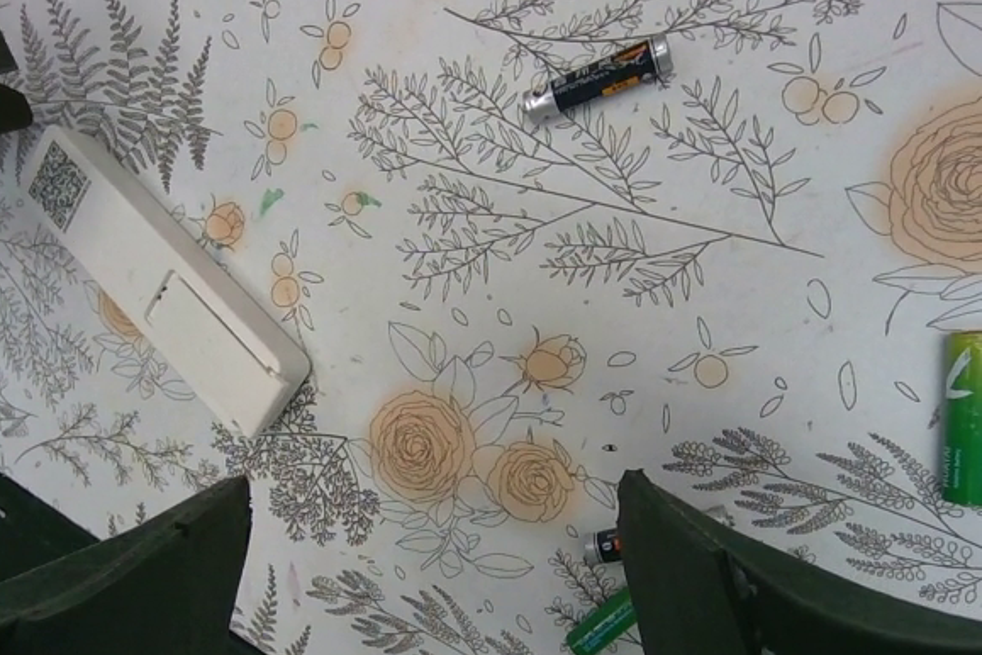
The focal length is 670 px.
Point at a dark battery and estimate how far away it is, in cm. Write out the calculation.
Position in the image: (645, 61)
Opposite edges: (524, 113), (668, 52)
Apparent size = √((668 - 524)² + (113 - 52)²) = 156 px
Physical size ≈ 4.2 cm
Distance from the camera = focal length · physical size / apparent size = 670 · 4.2 / 156 = 18.0 cm
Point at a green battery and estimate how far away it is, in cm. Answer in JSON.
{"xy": [614, 615], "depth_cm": 20.2}
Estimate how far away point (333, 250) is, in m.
0.239
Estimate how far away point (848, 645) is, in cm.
6.6
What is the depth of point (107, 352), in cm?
29.0
